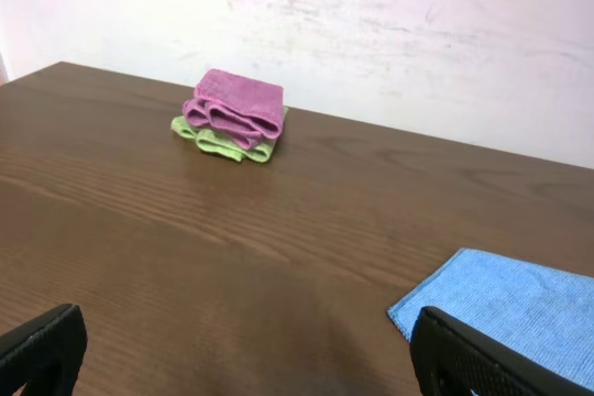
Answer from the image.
lateral move to align with the yellow-green cloth located at (212, 142)	4.1 centimetres to the left.
forward TCP travel left to the purple cloth located at (237, 106)	35.9 centimetres.
sideways offset of the blue cloth located at (525, 301) from fingertips	24.7 centimetres to the right.
lateral move to align with the purple cloth located at (237, 106)	1.0 centimetres to the left.
TCP to the blue cloth located at (525, 301) along tool axis	17.0 centimetres.
